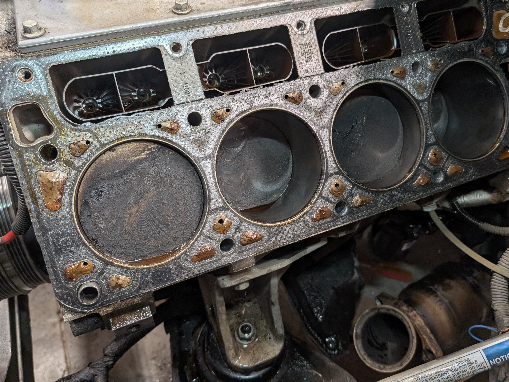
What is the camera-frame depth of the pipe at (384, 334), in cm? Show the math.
Opposite edges: (384, 304), (384, 372)
Actual span across the view: about 8.5 cm
Span in pixels = 372 - 304 = 68 px
Focal length: about 410 px
Distance from the camera = focal length * actual span / span in pixels = 410 * 8.5 / 68 = 51.2 cm
